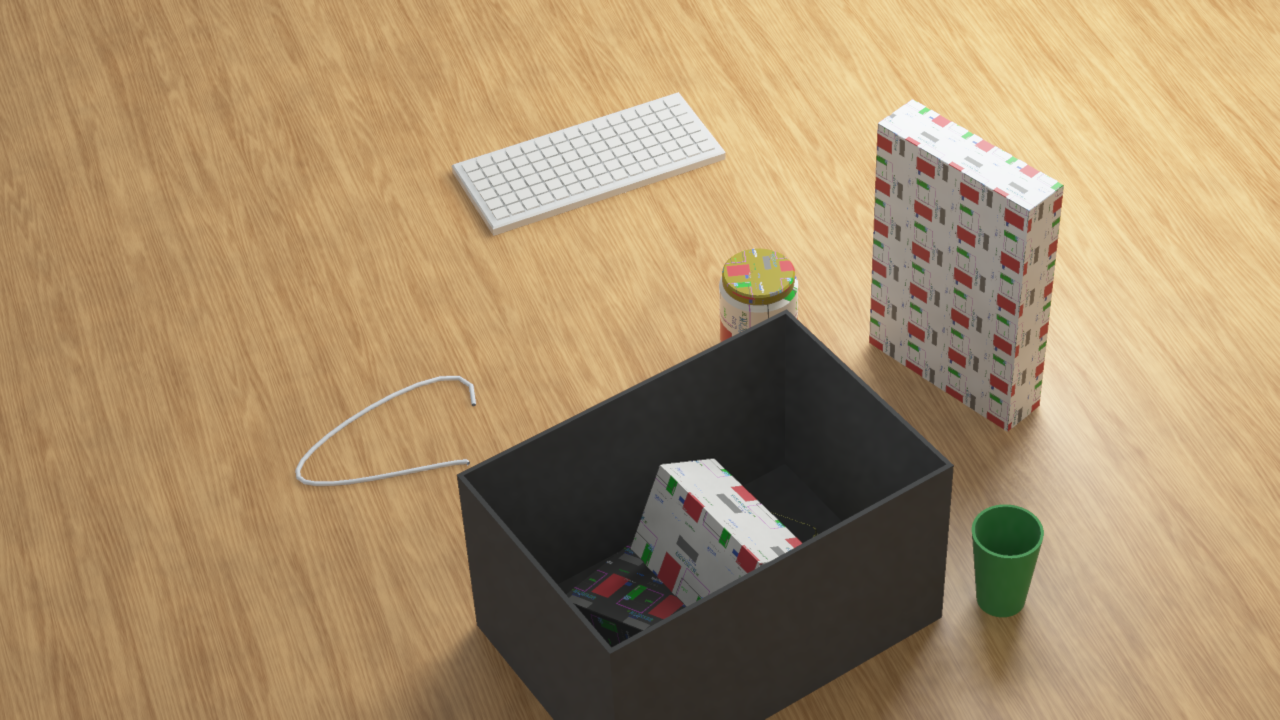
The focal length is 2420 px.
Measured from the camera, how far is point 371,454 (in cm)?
257.7

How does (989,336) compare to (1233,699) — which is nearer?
(1233,699)

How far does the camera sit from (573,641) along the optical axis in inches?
85.21

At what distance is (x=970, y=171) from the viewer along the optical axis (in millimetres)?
2392

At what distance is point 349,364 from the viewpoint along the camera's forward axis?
2676mm

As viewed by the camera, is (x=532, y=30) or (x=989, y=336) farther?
(x=532, y=30)

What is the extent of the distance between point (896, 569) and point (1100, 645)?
9.15 inches

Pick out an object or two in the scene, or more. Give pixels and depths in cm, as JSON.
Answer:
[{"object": "box", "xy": [962, 263], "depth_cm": 246.9}, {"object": "keyboard", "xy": [587, 163], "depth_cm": 288.1}]

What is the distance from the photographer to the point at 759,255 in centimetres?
260.7

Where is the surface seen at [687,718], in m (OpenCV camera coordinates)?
(0.044, 0.330, 2.227)

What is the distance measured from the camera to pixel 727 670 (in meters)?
2.218

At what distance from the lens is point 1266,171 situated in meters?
2.850

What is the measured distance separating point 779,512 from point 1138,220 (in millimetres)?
617

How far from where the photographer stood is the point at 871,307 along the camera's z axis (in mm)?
2629

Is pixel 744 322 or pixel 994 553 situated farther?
pixel 744 322

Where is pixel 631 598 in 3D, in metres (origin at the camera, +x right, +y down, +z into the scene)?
(-0.008, 0.230, 2.338)

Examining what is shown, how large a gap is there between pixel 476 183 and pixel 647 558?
687 millimetres

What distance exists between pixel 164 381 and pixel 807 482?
0.722 m
